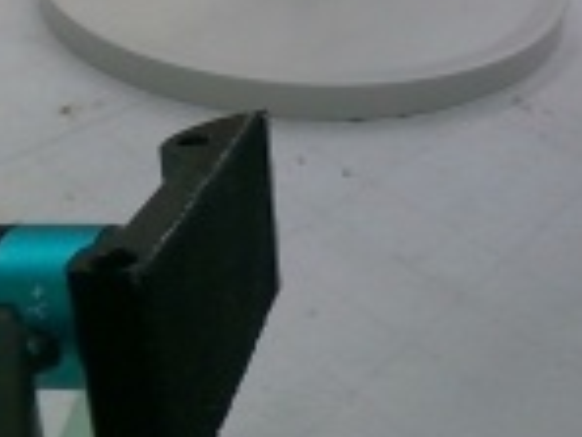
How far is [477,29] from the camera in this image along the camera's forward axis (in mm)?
304

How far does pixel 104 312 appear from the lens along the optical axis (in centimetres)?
7.6

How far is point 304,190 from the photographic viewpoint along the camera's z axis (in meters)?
0.246

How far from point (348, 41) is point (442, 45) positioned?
0.109 ft

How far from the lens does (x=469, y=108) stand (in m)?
0.282

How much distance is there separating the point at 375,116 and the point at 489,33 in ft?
0.206

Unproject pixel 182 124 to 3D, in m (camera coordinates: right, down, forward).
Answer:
(-0.032, -0.029, 0.271)

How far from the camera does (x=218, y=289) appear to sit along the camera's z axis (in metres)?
0.093

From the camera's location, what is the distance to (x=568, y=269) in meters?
0.221

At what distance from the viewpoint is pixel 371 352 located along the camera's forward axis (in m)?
0.200

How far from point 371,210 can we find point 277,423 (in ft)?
0.244

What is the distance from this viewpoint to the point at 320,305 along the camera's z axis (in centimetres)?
21.2

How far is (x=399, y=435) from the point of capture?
183 mm

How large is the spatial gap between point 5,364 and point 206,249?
0.079 ft

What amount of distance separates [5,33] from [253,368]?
177mm

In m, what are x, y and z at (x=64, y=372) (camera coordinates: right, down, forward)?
(-0.020, 0.014, 0.086)

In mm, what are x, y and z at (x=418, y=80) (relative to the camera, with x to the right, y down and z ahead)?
(42, -45, 272)

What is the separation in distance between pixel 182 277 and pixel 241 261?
18 millimetres
